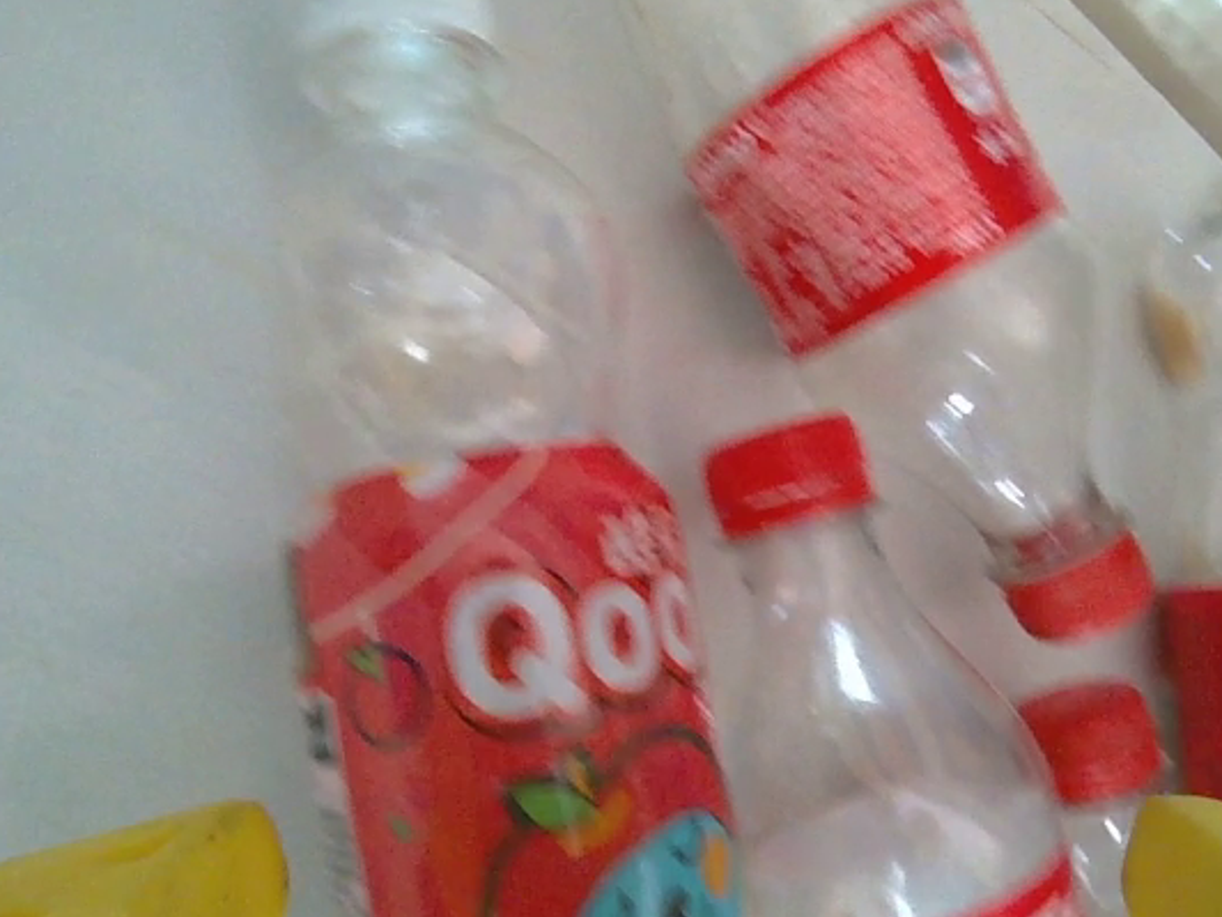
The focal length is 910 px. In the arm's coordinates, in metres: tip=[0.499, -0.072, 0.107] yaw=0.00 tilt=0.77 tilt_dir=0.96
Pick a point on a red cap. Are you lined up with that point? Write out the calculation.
Red cap: pixel (795, 472)
Spot straight below the gripper: (608, 812)
Offset right in the image ~ 0.040 m
Offset up in the image ~ 0.050 m
Image right, in the arm's axes = (cos(yaw), sin(yaw)) = (cos(0.00), sin(0.00)) = (1.000, 0.000)
Image up, in the arm's axes = (-sin(yaw), cos(yaw)) = (0.000, 1.000)
Move = offset right * image right + offset up * image up = 0.040 * (1.000, 0.000) + 0.050 * (0.000, 1.000) = (0.040, 0.050) m
Target = tip + move = (0.499, -0.072) + (0.040, 0.050) = (0.539, -0.022) m
Distance to move = sqrt(0.040**2 + 0.050**2) = 0.064 m
Lined up (within 0.02 m)? 0.064 >= 0.02, so no
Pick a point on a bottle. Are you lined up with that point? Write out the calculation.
Bottle: pixel (511, 729)
Spot straight below the gripper: (608, 812)
Offset right in the image ~ -0.013 m
Offset up in the image ~ 0.011 m
Image right, in the arm's axes = (cos(yaw), sin(yaw)) = (cos(0.00), sin(0.00)) = (1.000, 0.000)
Image up, in the arm's axes = (-sin(yaw), cos(yaw)) = (0.000, 1.000)
Move = offset right * image right + offset up * image up = -0.013 * (1.000, 0.000) + 0.011 * (0.000, 1.000) = (-0.013, 0.011) m
Target = tip + move = (0.499, -0.072) + (-0.013, 0.011) = (0.486, -0.061) m
Distance to move = sqrt((-0.013)**2 + 0.011**2) = 0.017 m
Lined up (within 0.02 m)? 0.017 < 0.02, so yes
